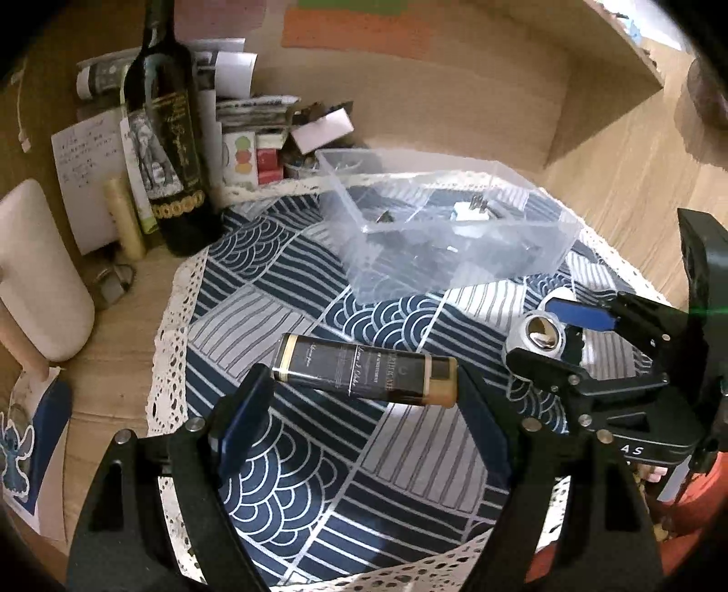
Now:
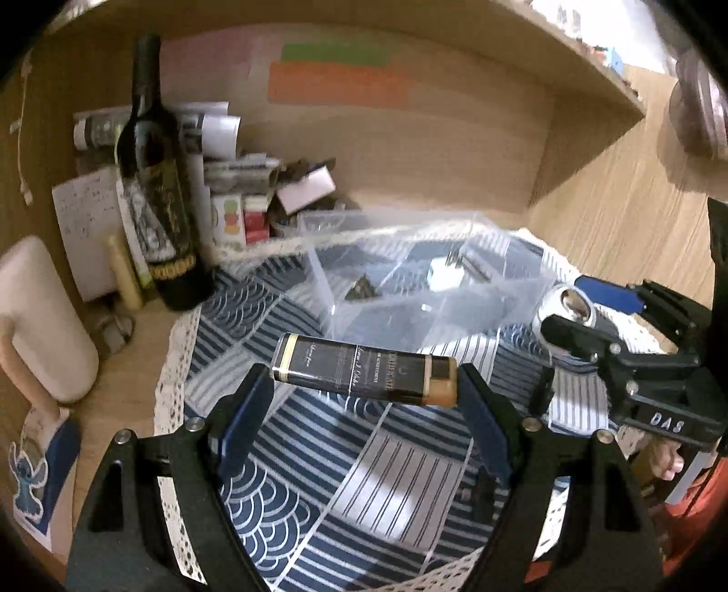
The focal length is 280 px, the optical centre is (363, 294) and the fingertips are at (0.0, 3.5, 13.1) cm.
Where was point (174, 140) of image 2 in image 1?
[186, 73]
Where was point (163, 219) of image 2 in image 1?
[170, 151]
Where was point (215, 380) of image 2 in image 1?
[224, 321]
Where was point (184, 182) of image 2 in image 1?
[195, 119]
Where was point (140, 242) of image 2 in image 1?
[145, 179]
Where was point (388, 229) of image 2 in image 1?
[408, 174]
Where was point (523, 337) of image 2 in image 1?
[549, 286]
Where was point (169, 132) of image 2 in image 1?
[182, 64]
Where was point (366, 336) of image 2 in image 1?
[392, 274]
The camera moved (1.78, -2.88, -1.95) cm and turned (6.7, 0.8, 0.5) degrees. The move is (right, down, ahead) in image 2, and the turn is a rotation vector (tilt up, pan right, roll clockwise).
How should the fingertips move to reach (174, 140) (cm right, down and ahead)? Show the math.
Same point in image 1: (186, 73)
Lens distortion: too large to triangulate
Estimated depth ≈ 18.0 cm
Right of the camera ≈ -17.0 cm
Down from the camera ≈ -13.8 cm
Offset = (right, down, depth) - fingertips = (-17.0, -13.8, 18.0) - (0.0, 3.5, 13.1) = (-17.0, -17.3, 4.9) cm
Is that point where the fingertips would close? no
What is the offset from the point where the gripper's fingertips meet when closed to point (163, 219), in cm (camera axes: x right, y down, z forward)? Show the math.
Same point in image 1: (170, 151)
Lens distortion: too large to triangulate
Estimated depth ≈ 19.9 cm
Right of the camera ≈ -18.1 cm
Down from the camera ≈ -6.8 cm
Offset = (right, down, depth) - fingertips = (-18.1, -6.8, 19.9) - (0.0, 3.5, 13.1) = (-18.1, -10.3, 6.8) cm
Is that point where the fingertips would close? no
